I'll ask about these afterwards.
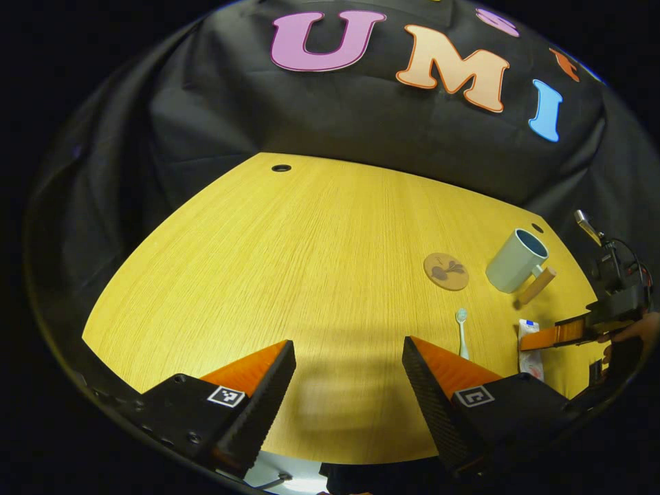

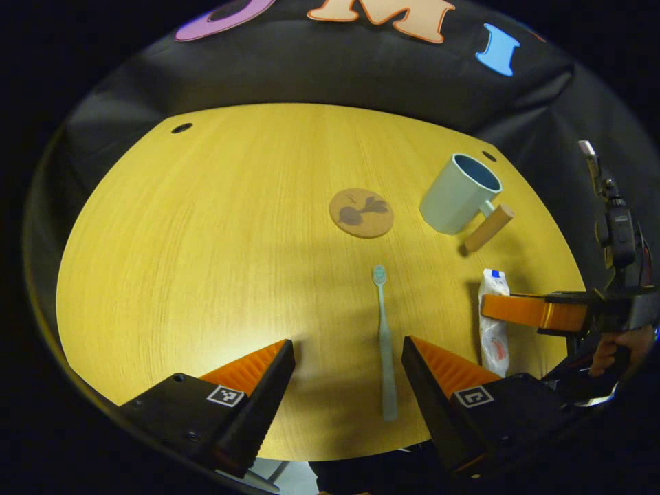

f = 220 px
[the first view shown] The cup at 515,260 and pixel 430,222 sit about 21.0cm from each other.
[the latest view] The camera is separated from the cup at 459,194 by 21.0cm.
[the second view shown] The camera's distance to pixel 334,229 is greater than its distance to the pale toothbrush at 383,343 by 7.6cm.
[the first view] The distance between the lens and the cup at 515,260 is 24.4cm.
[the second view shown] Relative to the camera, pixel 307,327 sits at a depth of 19.0cm.
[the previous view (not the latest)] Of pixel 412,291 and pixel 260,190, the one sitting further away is pixel 260,190.
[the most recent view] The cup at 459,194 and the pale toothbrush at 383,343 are 19.7cm apart.
